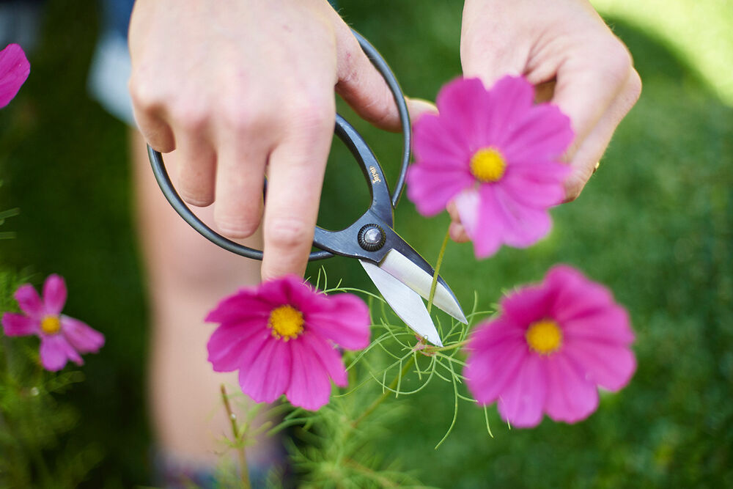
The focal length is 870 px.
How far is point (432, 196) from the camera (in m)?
0.303
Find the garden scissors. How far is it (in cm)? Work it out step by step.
Position in the image: (365, 232)
Edges: (147, 148), (466, 322)
Span in pixels = √((466 − 147)² + (322 − 148)²) = 363 px
Actual span ≈ 16.9 cm
Distance from the camera = focal length × actual span ÷ span in pixels = 870 × 16.9 ÷ 363 = 40.5 cm
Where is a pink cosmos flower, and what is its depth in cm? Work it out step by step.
Position in the image: (492, 161)
Edges: (471, 79), (511, 245)
Span in pixels = √((511 − 471)² + (245 − 79)²) = 171 px
Actual span ≈ 6.1 cm
Distance from the camera = focal length × actual span ÷ span in pixels = 870 × 6.1 ÷ 171 = 31.0 cm
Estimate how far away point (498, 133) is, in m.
0.318
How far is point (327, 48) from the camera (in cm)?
35.5
